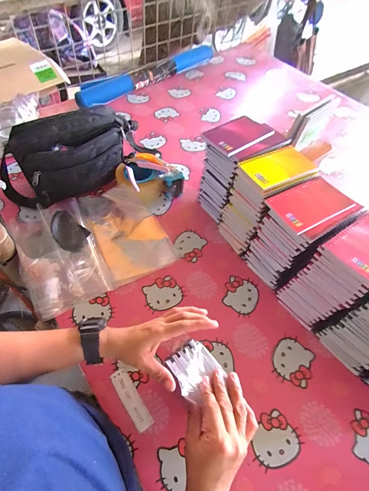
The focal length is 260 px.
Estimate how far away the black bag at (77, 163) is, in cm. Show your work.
Edge pixels: (5, 196), (153, 149)
Actual size ≈ 37.9 cm
Apparent size = √((153 − 5)² + (196 − 149)²) = 155 px
Distance from the camera = focal length × actual size ÷ apparent size = 260 × 37.9 ÷ 155 = 63.6 cm
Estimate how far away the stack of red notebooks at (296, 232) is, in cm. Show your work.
Edge pixels: (248, 266), (336, 189)
Actual size ≈ 23.7 cm
Apparent size = √((336 − 248)² + (266 − 189)²) = 117 px
Distance from the camera = focal length × actual size ÷ apparent size = 260 × 23.7 ÷ 117 = 52.7 cm
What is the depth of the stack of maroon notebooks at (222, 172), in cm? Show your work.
Edge pixels: (269, 126), (201, 206)
Actual size ≈ 24.7 cm
Apparent size = √((269 − 201)² + (206 − 126)²) = 105 px
Distance from the camera = focal length × actual size ÷ apparent size = 260 × 24.7 ÷ 105 = 61.2 cm
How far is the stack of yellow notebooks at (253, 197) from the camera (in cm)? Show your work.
Edge pixels: (295, 149), (220, 232)
Actual size ≈ 24.5 cm
Apparent size = √((295 − 220)² + (232 − 149)²) = 112 px
Distance from the camera = focal length × actual size ÷ apparent size = 260 × 24.5 ÷ 112 = 56.9 cm
